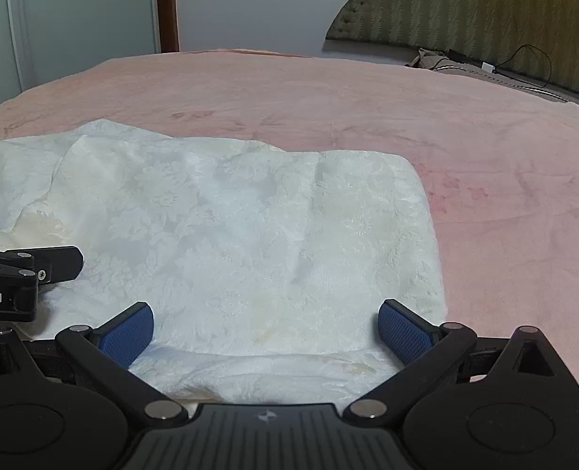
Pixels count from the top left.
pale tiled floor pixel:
pale tiled floor not found
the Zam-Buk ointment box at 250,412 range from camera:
Zam-Buk ointment box not found
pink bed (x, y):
364,108
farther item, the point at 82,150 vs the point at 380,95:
the point at 380,95
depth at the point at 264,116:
384 mm
